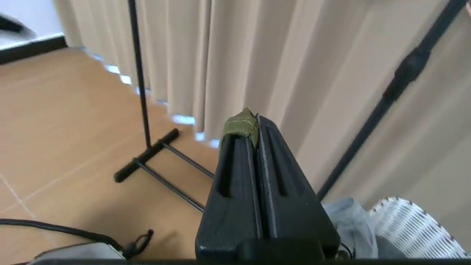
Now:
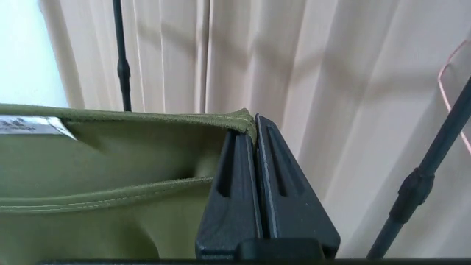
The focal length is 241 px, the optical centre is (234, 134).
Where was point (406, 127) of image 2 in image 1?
[412, 29]
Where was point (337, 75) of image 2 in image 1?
out of view
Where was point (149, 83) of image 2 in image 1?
out of view
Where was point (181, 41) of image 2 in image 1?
out of view
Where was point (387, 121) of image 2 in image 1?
[394, 23]
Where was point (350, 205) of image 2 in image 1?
[344, 112]
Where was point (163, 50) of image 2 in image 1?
out of view
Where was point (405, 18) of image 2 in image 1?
out of view
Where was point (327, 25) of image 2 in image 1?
out of view
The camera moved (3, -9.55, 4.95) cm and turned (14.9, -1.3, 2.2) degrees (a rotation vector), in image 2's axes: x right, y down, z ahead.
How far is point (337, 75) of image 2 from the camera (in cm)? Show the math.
In image 1: out of view, so can't triangulate
Estimated depth ~ 57.4 cm
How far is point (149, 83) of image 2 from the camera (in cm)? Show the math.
In image 1: out of view, so can't triangulate
Estimated depth ~ 94.2 cm
